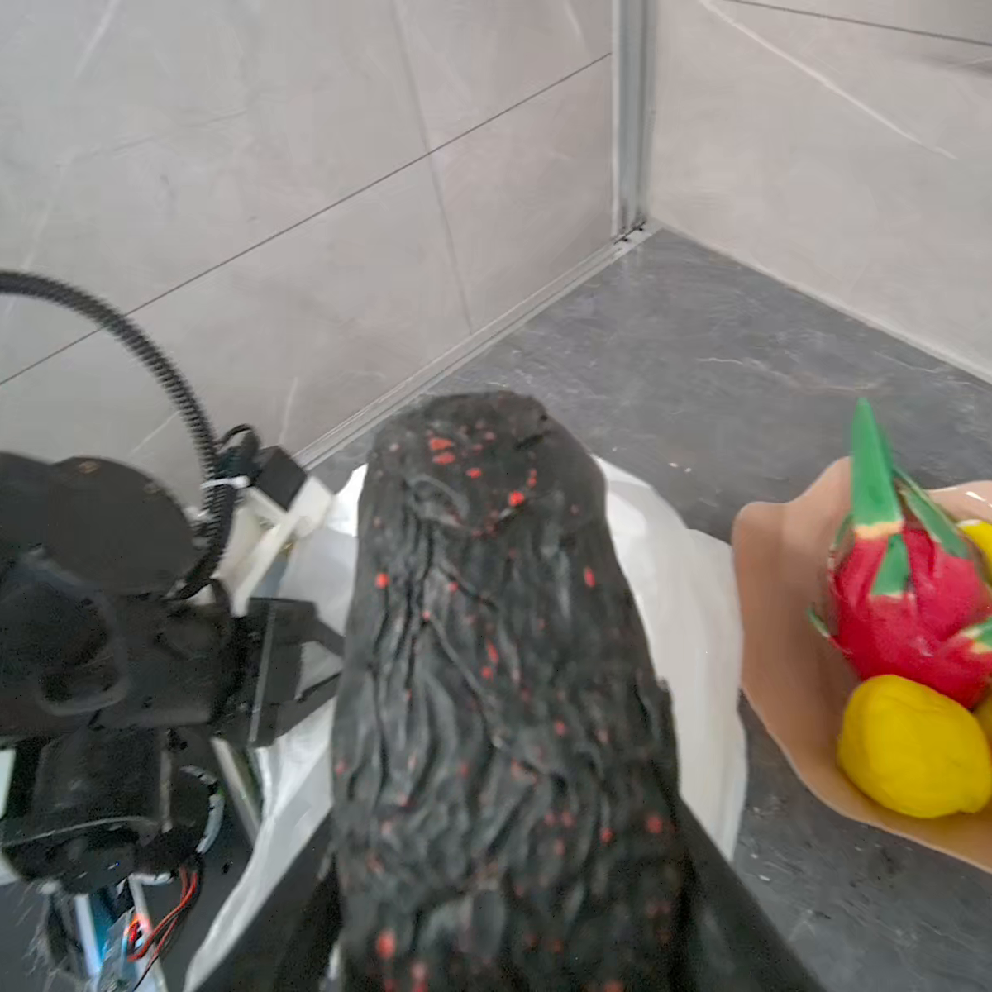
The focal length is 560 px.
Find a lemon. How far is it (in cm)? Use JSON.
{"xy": [911, 746], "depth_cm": 30.4}
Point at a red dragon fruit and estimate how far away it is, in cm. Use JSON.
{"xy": [917, 625], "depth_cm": 33.3}
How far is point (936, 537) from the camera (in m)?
0.35
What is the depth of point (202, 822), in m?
0.39
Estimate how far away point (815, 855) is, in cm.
35.2
